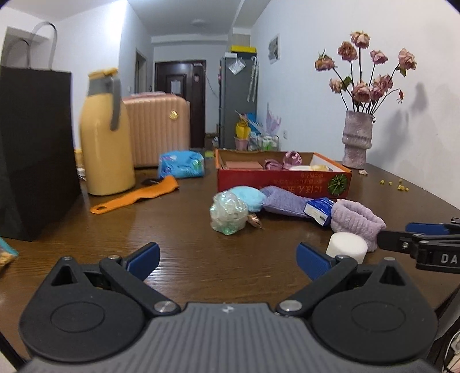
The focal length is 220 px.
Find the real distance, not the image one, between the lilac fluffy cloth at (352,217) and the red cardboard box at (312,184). 0.176 meters.
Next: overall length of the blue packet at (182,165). 0.127 meters.
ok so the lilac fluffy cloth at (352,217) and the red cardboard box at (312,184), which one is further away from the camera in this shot The red cardboard box.
